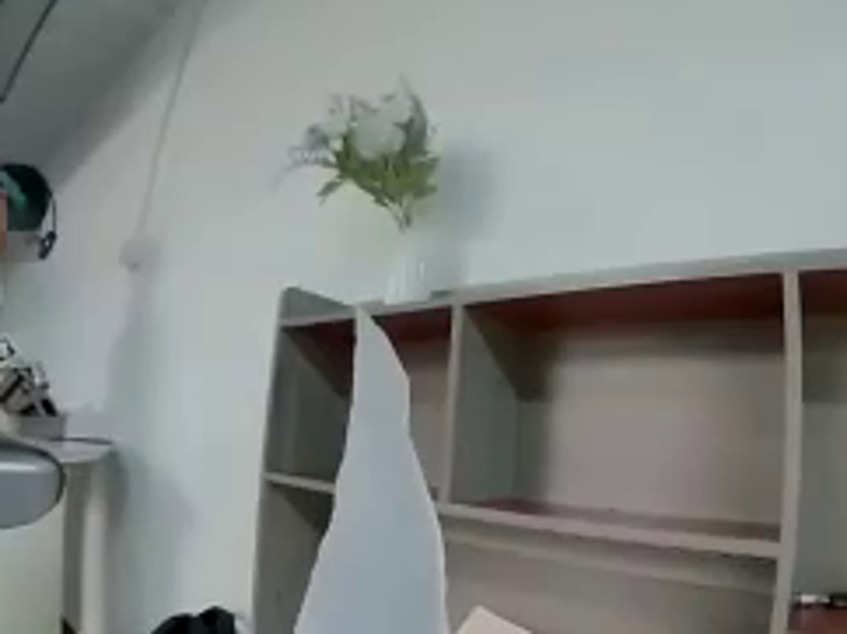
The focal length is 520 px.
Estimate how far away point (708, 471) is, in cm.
51.2
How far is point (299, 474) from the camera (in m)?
0.774
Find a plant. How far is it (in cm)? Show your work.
Position in the image: (376, 148)
Edge pixels: (327, 117), (432, 187)
Apparent span = sqrt((432 - 327)^2 + (187 - 117)^2) = 126 px
Actual span: about 16.7 cm
Distance from the camera = focal length * actual span / apparent span = 520 * 16.7 / 126 = 68.9 cm
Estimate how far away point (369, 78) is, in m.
0.943
